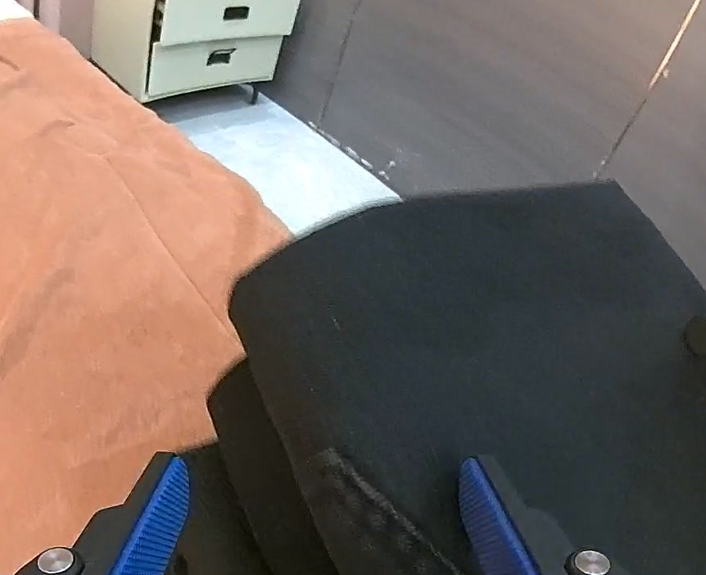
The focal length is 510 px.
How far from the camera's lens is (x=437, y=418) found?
0.123 m

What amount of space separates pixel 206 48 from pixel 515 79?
2.338 ft

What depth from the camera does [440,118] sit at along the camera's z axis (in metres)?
1.087

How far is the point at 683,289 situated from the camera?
192mm

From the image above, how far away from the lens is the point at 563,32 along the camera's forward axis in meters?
0.823

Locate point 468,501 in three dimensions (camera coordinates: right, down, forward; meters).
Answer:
(0.026, 0.047, 0.103)

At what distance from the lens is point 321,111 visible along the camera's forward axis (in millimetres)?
1304

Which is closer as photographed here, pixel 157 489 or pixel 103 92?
pixel 157 489

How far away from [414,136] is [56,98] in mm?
882

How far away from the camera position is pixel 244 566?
14.7cm

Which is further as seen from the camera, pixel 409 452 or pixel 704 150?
pixel 704 150

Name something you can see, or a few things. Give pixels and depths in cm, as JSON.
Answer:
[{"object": "cream nightstand", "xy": [217, 21], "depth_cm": 103.7}, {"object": "black pants", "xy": [479, 349], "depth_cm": 13.9}]

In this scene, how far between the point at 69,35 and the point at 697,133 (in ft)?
4.828

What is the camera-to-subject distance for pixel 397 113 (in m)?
1.156

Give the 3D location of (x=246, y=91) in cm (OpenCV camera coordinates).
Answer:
(-30.5, -58.0, 139.0)

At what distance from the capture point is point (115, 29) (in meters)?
1.036

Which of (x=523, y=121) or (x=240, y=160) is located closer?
(x=523, y=121)

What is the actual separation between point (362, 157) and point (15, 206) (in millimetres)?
1043
